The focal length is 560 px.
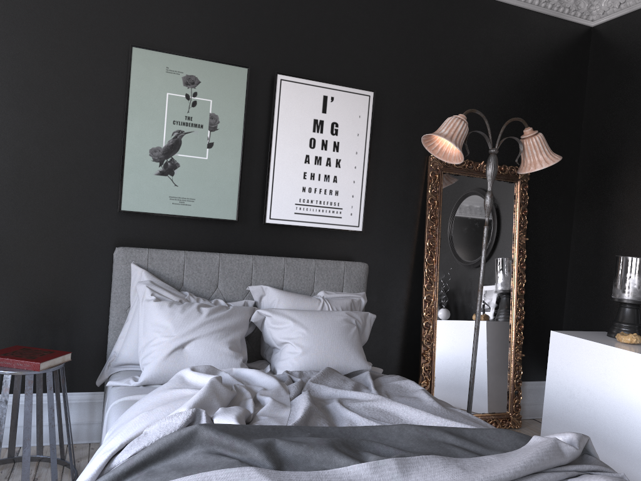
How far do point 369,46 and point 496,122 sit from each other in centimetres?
129

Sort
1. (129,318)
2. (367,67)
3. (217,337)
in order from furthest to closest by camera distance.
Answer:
(367,67)
(129,318)
(217,337)

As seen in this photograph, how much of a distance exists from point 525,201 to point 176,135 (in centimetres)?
291

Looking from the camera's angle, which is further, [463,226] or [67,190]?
[463,226]

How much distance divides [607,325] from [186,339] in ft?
11.4

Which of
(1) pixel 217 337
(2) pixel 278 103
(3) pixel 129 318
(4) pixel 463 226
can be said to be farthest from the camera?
(4) pixel 463 226

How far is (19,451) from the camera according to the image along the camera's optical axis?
3430mm

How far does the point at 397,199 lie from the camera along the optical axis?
14.3ft

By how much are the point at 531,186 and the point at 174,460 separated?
399 cm

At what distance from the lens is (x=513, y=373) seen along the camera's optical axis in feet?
15.2

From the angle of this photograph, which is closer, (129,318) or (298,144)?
(129,318)

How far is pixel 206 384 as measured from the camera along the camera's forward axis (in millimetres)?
2354

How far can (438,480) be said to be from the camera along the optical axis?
185cm

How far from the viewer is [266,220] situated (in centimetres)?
395

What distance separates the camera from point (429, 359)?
4.34 m

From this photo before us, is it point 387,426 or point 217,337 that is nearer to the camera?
point 387,426

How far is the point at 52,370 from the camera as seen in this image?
2916 millimetres

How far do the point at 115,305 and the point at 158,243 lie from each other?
1.63 feet

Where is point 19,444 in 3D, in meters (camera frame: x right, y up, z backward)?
(-1.88, -1.21, -3.48)

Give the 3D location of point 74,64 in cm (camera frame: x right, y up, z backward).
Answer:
(-155, 117, -349)

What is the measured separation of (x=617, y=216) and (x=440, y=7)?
223 cm

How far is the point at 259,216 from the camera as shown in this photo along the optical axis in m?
3.98

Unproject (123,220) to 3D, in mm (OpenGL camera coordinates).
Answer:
(-1296, 207, -3653)
